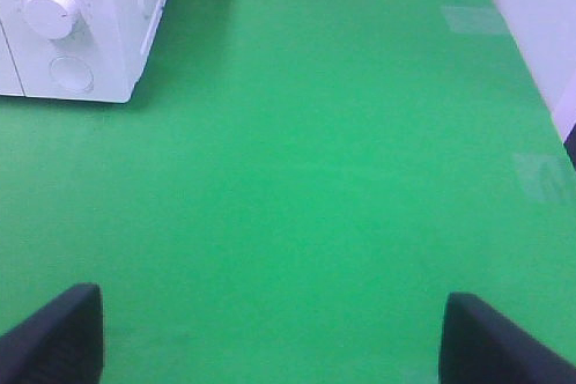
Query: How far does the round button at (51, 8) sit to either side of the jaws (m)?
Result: Should be 0.16 meters to the left.
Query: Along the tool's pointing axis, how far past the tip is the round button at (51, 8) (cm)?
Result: Estimated 35 centimeters.
